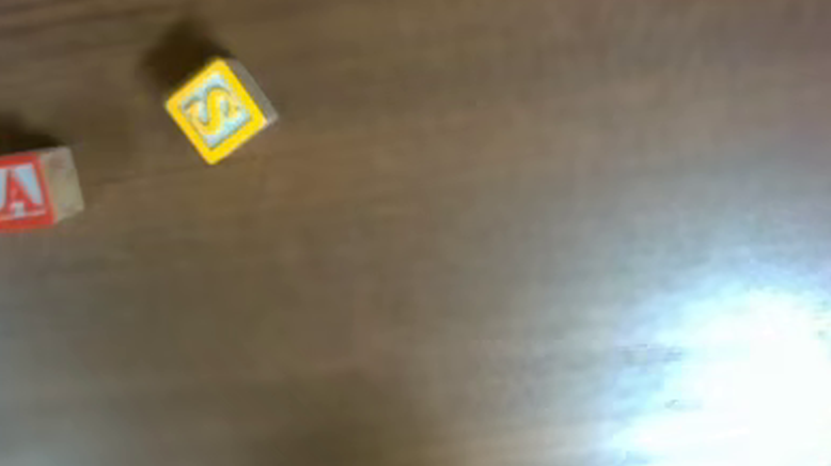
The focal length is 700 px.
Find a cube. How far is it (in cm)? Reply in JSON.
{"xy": [28, 182], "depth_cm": 28.9}
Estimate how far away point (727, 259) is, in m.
0.308
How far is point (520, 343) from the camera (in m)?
0.330
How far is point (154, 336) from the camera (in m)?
0.344
